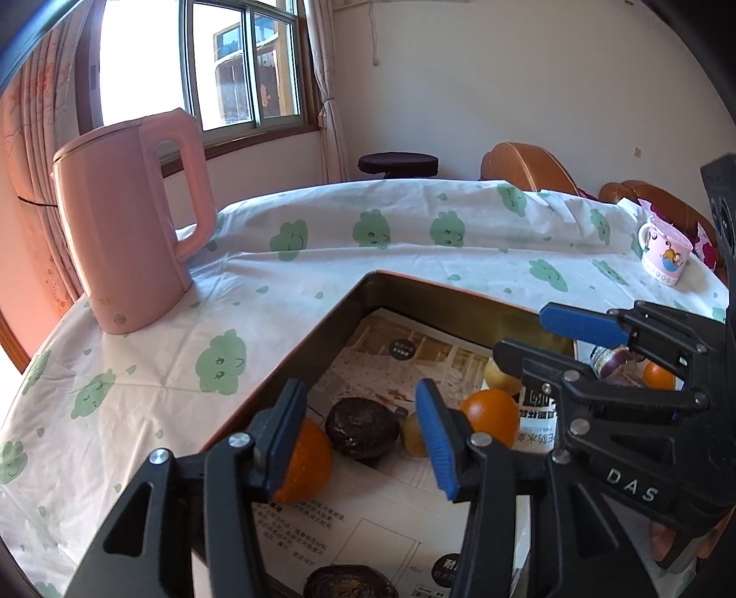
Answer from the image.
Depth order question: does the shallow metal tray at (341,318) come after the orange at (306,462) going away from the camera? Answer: yep
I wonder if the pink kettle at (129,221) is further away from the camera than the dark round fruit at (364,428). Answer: yep
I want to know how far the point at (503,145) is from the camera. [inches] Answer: 50 inches
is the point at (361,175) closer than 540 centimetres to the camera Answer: yep
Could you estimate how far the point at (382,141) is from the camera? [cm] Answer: 210 centimetres
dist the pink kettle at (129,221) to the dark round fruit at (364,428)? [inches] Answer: 11 inches
